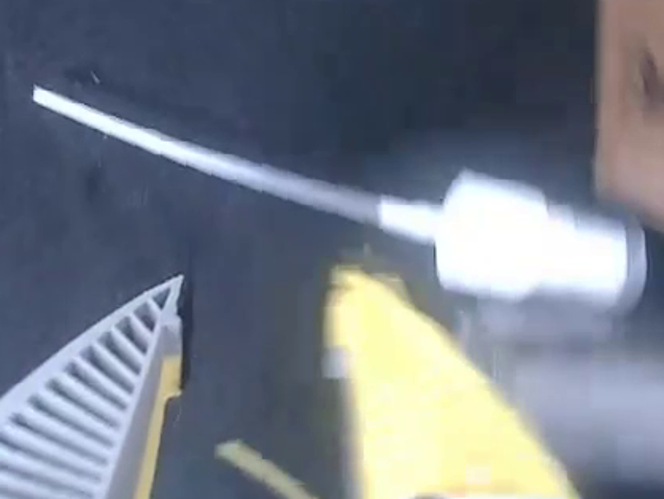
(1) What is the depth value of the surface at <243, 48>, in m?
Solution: 0.163 m
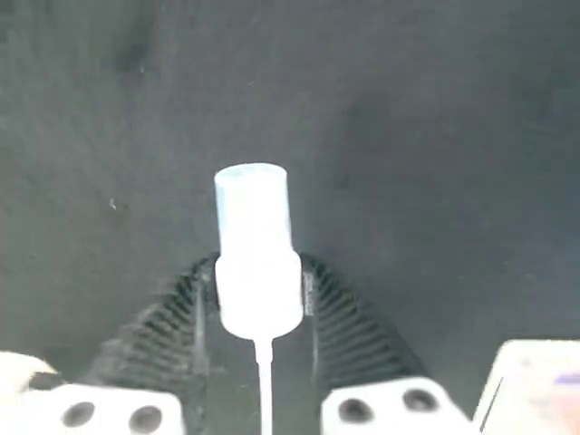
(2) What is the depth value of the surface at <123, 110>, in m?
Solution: 0.152 m
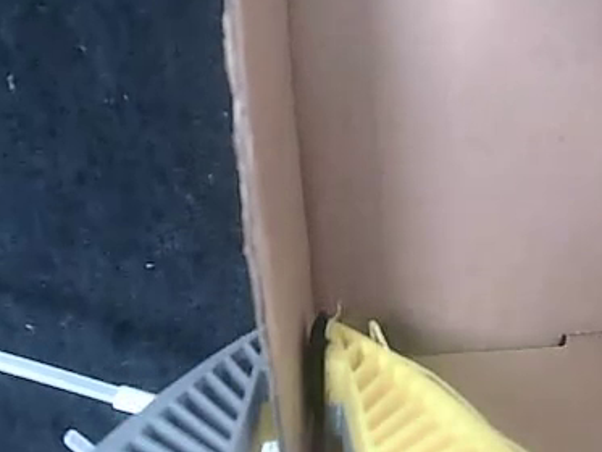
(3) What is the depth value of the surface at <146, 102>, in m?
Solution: 0.137 m
